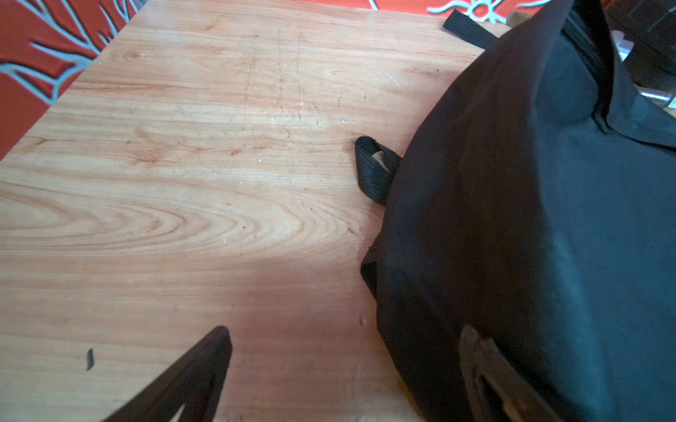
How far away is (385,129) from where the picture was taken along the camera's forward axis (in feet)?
0.76

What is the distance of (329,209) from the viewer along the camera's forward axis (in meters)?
0.18

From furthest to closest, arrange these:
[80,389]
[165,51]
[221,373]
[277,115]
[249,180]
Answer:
[165,51]
[277,115]
[249,180]
[80,389]
[221,373]

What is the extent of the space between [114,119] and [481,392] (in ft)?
1.04

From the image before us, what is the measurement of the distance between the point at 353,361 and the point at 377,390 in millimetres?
19

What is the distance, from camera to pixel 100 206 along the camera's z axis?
174 millimetres

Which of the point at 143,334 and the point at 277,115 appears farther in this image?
the point at 277,115

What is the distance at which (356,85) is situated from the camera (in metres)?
0.26

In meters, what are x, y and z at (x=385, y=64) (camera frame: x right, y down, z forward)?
(0.053, -0.158, 0.284)

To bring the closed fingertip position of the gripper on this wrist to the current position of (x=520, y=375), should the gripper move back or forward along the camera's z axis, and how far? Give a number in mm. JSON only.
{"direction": "back", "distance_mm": 26}

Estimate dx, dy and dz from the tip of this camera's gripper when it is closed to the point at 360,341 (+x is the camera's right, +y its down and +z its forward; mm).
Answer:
(12, 27, 51)

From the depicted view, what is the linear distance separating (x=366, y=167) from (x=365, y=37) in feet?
0.69

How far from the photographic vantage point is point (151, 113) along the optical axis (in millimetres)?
221

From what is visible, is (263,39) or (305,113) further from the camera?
(263,39)

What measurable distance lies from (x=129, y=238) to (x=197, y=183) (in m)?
0.06

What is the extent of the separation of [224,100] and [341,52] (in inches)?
5.91

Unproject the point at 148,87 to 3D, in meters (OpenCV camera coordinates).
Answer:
(-0.195, -0.111, 0.238)

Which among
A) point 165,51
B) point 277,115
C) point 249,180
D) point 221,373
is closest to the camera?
point 221,373

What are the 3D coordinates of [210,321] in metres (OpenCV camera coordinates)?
(-0.080, 0.066, 0.144)

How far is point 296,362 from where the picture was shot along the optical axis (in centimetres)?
13.8

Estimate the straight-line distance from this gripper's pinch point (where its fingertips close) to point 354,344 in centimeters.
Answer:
5.8

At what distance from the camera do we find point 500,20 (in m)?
0.37

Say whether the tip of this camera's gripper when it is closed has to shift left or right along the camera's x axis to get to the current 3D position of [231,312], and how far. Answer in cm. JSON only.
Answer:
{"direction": "left", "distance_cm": 6.7}

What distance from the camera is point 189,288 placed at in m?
0.15

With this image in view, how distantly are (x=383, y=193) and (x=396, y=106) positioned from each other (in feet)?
0.35

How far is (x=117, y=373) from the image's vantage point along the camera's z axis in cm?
12.9

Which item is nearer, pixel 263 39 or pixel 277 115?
pixel 277 115
